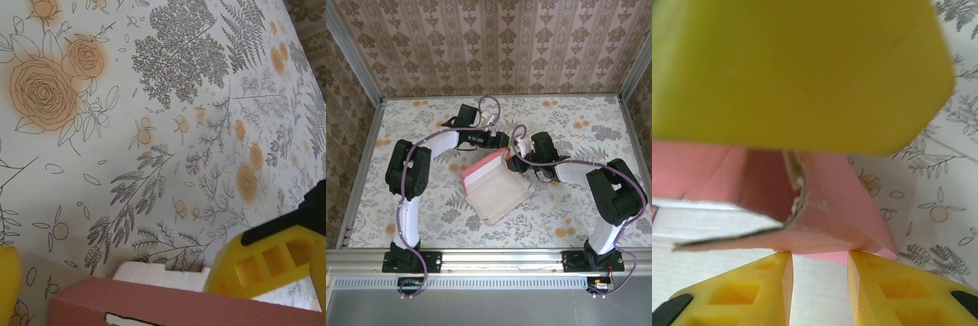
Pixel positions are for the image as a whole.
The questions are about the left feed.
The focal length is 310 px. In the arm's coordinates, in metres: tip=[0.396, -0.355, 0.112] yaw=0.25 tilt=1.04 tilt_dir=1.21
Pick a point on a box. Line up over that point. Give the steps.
Box: at (219, 318)
Spot straight below the gripper: (34, 256)
Gap right in the image ≈ 0.027 m
Gap up in the image ≈ -0.020 m
Image right, in the arm's axes = (cos(yaw), sin(yaw)) = (cos(0.25), sin(0.25)) = (0.969, 0.247)
Image up, in the arm's axes = (-sin(yaw), cos(yaw)) = (-0.247, 0.969)
Move = gap right × image right + gap up × image up = 0.027 × (0.969, 0.247) + (-0.020) × (-0.247, 0.969) = (0.031, -0.013) m
New position = tip + move = (0.396, -0.355) + (0.031, -0.013) = (0.427, -0.368) m
Distance to move = √(0.031² + (-0.013)²) = 0.034 m
Already lined up (within 0.02 m)? 0.034 ≥ 0.02, so no
